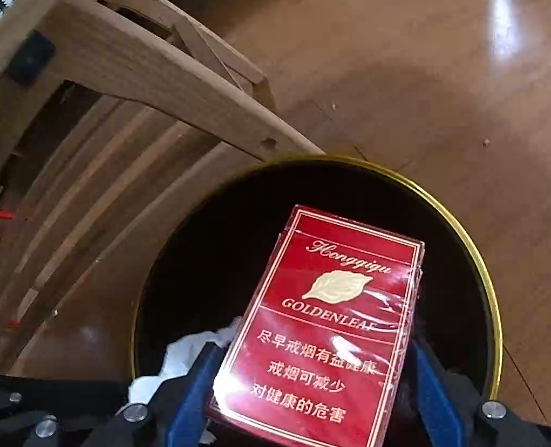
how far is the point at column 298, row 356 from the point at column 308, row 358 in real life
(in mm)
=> 4mm
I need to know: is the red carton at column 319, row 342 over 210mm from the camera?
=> no
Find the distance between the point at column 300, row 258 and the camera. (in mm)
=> 125mm
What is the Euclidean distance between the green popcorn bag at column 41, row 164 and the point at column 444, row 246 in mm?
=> not found
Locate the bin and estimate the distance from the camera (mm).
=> column 488, row 299, 146mm
